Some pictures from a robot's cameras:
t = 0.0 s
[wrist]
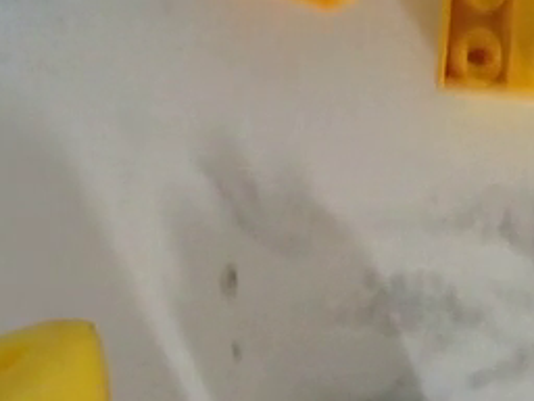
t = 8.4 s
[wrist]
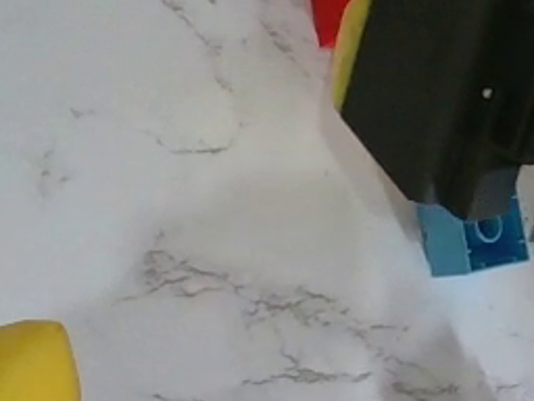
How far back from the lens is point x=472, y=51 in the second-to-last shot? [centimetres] 17 cm
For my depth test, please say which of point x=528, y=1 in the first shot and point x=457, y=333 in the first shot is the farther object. point x=457, y=333 in the first shot
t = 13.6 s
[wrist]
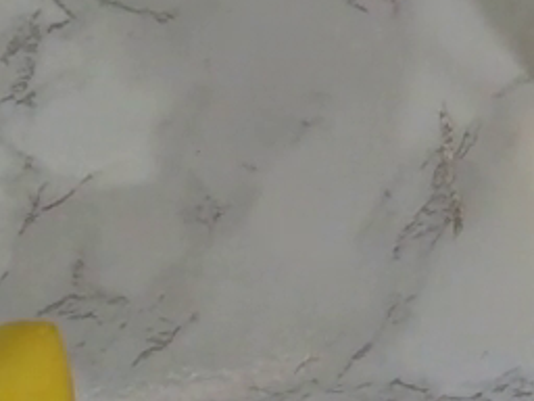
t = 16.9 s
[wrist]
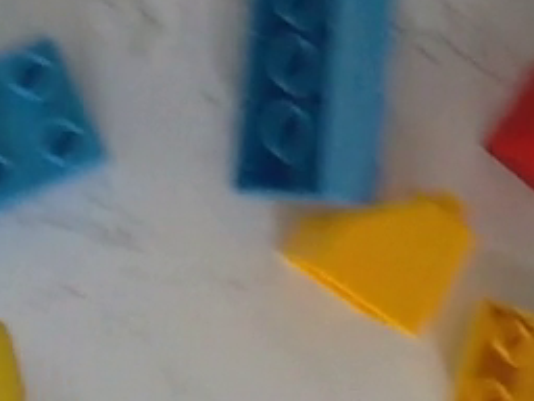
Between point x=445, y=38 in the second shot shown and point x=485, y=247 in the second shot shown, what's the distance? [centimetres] 11 cm
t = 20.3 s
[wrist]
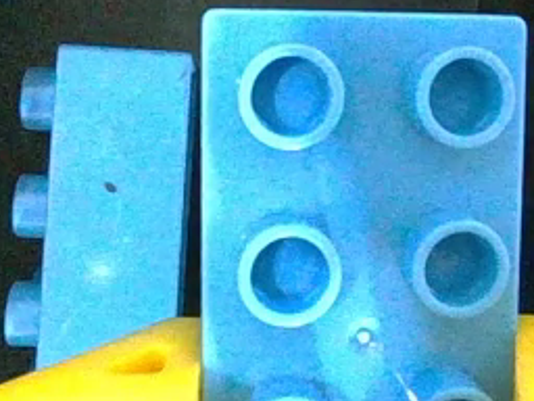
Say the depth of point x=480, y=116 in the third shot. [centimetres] 22 cm
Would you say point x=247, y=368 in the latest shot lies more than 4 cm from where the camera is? yes
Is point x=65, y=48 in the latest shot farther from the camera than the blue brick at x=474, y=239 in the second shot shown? no
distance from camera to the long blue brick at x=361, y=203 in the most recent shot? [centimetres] 8 cm
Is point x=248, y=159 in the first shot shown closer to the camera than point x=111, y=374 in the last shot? no
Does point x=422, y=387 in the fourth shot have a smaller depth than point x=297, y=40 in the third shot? no
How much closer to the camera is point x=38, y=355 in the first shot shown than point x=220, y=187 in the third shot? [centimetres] 10 cm
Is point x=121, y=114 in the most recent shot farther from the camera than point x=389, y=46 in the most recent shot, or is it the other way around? point x=121, y=114 in the most recent shot
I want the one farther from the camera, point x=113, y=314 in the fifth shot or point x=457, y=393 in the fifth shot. point x=113, y=314 in the fifth shot
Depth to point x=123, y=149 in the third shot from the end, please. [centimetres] 18 cm
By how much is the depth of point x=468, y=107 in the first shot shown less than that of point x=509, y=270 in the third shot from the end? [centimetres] 4 cm
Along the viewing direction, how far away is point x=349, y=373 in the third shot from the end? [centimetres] 21 cm
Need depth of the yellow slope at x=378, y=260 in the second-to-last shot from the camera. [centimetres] 19 cm
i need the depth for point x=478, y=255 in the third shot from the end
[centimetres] 23 cm
